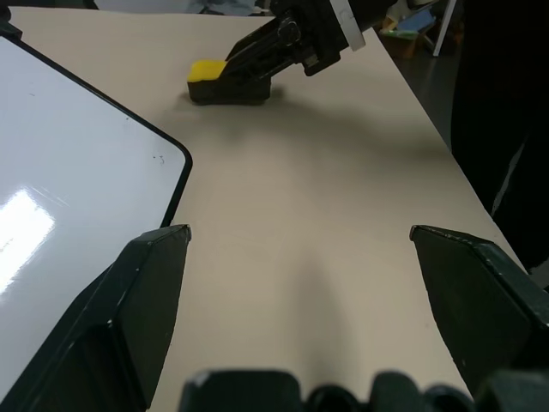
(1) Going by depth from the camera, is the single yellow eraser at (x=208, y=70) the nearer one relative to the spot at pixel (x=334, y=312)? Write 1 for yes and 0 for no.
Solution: 0
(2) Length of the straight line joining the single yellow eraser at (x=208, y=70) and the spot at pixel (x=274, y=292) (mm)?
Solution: 217 mm or so.
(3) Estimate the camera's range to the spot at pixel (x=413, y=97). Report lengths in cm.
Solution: Around 37.2 cm.
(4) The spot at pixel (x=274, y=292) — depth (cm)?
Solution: 17.3 cm, roughly.
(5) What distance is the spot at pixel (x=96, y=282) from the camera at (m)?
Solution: I'd estimate 0.066 m.
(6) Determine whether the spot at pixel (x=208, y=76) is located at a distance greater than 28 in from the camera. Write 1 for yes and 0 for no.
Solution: 0
